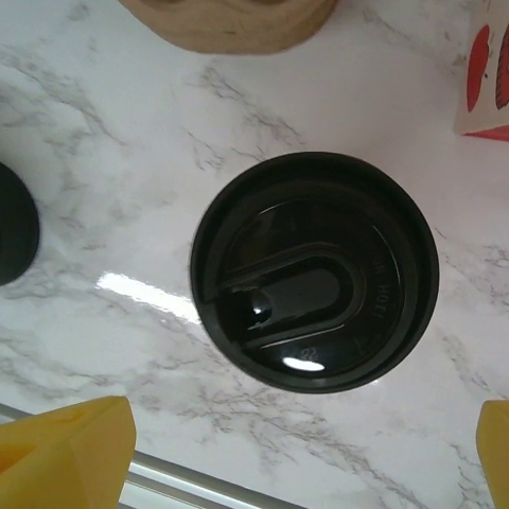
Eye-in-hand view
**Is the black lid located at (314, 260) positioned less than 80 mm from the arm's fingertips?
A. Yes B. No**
A.

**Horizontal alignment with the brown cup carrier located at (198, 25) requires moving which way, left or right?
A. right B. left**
B.

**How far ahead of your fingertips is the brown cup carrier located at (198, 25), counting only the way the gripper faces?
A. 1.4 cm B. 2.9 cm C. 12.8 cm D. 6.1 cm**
C.

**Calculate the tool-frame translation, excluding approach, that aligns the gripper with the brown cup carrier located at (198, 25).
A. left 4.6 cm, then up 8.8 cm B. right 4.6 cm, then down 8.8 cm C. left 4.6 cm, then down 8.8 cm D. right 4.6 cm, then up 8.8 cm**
A.

